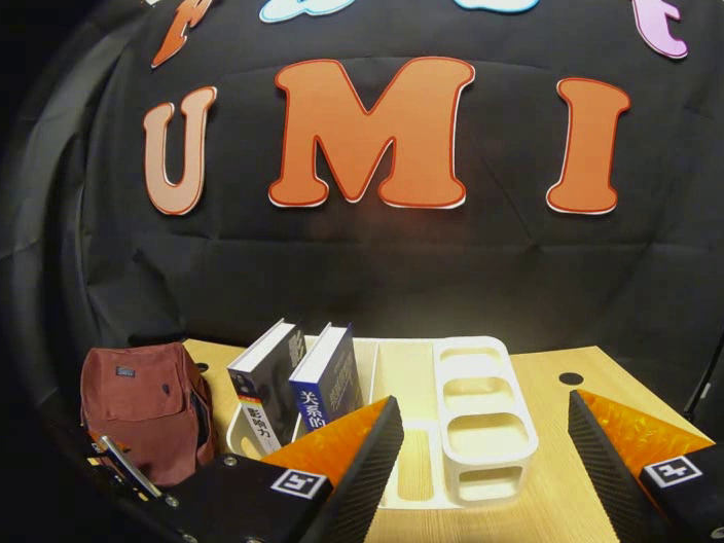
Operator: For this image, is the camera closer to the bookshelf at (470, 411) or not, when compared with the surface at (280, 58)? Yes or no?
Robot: Yes
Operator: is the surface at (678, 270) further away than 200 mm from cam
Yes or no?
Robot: Yes
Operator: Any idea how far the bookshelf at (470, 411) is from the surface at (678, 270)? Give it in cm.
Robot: 60.3
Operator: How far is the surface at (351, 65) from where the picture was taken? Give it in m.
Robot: 0.485
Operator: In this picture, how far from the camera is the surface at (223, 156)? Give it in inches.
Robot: 23.4
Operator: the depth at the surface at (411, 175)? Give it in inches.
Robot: 20.7
